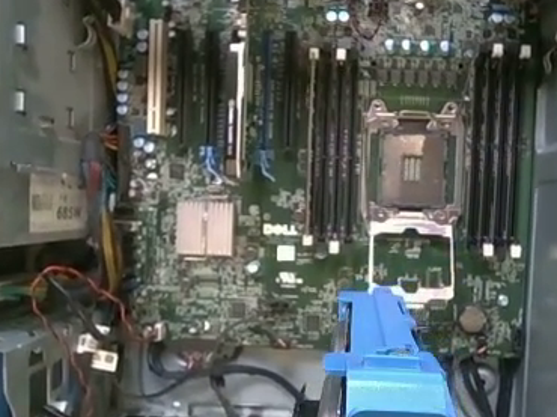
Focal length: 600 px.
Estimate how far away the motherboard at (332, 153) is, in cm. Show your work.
True size ≈ 31.7 cm
Opposite edges: (123, 146), (531, 160)
Size in the image = √((531 − 123)² + (160 − 146)²) = 408 px
Distance = focal length × true size / size in the image = 600 × 31.7 / 408 = 46.6 cm
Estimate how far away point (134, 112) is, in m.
0.466
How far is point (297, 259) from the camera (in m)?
0.471
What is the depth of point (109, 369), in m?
0.445
